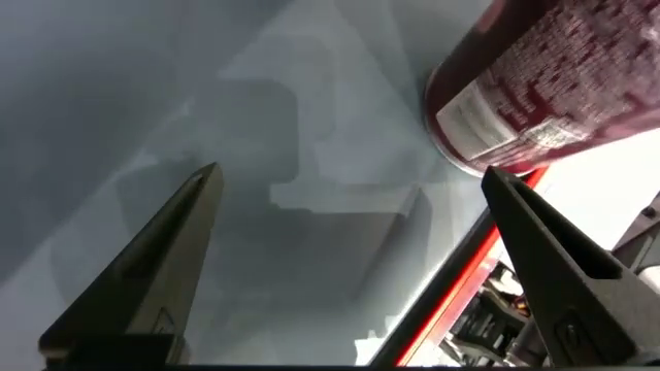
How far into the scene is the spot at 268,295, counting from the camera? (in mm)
About 147 mm from the camera.
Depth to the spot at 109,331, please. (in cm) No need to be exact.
7 cm, roughly.
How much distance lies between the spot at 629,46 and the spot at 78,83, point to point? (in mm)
205 mm
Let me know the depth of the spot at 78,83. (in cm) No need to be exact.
Looks like 16 cm.
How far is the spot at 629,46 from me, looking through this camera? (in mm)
I'd estimate 79 mm.
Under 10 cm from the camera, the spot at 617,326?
yes
